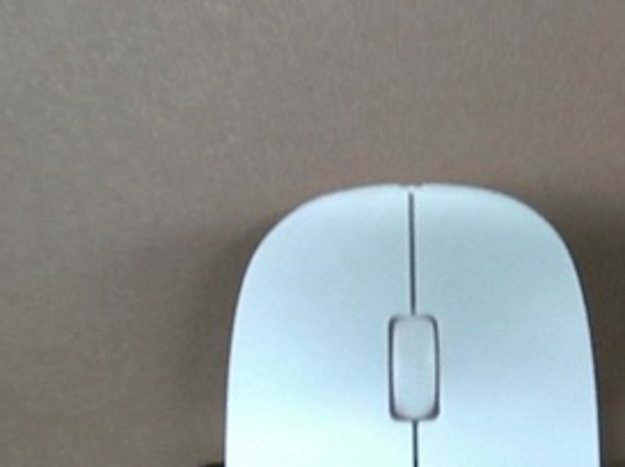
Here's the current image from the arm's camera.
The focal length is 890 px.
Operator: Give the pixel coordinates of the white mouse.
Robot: (415, 305)
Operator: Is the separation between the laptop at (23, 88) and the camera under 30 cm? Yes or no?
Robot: No laptop in this image.
